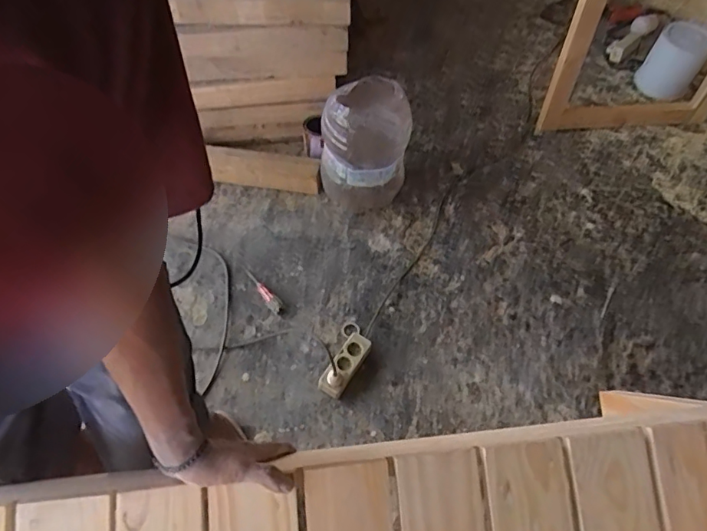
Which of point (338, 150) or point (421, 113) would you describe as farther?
point (421, 113)

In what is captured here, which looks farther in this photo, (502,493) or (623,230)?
(623,230)

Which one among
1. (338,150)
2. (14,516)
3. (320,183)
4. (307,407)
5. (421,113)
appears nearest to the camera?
(14,516)

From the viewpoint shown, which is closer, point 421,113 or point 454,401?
point 454,401

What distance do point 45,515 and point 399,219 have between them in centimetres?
115.9

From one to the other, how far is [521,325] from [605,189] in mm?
622

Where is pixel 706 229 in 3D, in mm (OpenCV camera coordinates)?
(1069, -110, 1545)

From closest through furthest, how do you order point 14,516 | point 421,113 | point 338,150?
point 14,516 < point 338,150 < point 421,113

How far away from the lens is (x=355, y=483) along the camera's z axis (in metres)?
0.55

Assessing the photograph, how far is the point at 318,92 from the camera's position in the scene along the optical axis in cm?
160.9

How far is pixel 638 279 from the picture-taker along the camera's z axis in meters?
1.45

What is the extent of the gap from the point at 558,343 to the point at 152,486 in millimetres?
1041

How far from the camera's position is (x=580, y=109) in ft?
5.90

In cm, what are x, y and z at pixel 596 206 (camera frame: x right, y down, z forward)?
(73.5, -17.8, 154.6)

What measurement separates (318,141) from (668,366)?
1125mm

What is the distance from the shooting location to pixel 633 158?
1.66 meters

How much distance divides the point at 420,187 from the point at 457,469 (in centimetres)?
119.2

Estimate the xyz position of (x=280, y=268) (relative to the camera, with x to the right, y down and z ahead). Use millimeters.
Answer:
(-200, 9, 1398)

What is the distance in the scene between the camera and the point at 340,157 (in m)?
1.36

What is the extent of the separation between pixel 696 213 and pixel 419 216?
854 millimetres

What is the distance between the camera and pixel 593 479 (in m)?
0.58

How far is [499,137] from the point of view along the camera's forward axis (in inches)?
67.35

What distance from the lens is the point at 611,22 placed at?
6.840ft
